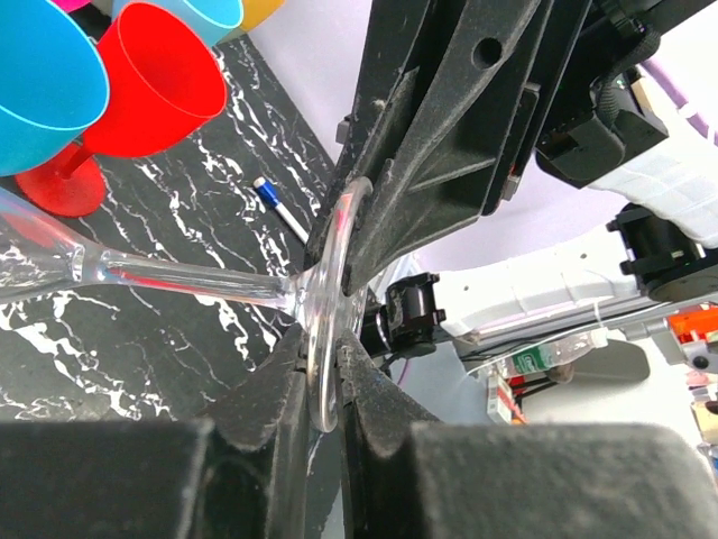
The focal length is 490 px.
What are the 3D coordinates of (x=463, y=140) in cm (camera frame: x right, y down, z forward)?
(3.6, -4.4, 17.1)

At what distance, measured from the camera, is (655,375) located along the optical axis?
2.871 metres

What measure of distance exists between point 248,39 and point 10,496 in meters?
0.772

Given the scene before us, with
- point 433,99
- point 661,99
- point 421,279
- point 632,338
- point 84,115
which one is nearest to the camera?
point 433,99

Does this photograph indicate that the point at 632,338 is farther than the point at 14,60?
Yes

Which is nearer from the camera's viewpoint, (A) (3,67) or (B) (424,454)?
(B) (424,454)

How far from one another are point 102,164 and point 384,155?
0.378 m

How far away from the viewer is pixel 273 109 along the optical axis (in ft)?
2.272

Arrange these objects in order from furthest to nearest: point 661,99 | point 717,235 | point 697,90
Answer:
point 697,90 → point 717,235 → point 661,99

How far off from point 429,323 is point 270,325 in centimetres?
17.6

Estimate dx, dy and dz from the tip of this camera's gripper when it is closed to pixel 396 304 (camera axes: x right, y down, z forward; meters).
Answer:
(0.054, 0.022, 0.422)

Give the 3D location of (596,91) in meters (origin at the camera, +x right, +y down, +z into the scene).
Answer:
(0.118, -0.088, 0.247)

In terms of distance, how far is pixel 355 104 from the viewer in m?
0.151

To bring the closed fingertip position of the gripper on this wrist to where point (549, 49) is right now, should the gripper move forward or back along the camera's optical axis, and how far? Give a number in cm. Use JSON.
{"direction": "forward", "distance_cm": 2.1}

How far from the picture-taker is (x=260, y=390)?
9.0cm

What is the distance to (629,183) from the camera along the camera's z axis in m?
0.338

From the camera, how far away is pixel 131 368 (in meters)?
0.387

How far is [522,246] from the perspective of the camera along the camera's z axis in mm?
828

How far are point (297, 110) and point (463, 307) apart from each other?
412 millimetres

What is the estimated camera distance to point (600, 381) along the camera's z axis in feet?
9.871

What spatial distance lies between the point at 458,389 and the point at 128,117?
72.2cm

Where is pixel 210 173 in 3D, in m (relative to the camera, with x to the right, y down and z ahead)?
(-0.169, -0.109, 0.541)

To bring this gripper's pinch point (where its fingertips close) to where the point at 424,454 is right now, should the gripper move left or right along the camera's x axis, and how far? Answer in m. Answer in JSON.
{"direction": "right", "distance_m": 0.016}

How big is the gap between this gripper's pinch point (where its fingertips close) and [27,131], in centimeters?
18.2

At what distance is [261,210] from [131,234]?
0.624 ft

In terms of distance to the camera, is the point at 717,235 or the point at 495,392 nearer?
the point at 717,235

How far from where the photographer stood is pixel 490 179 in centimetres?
18.1
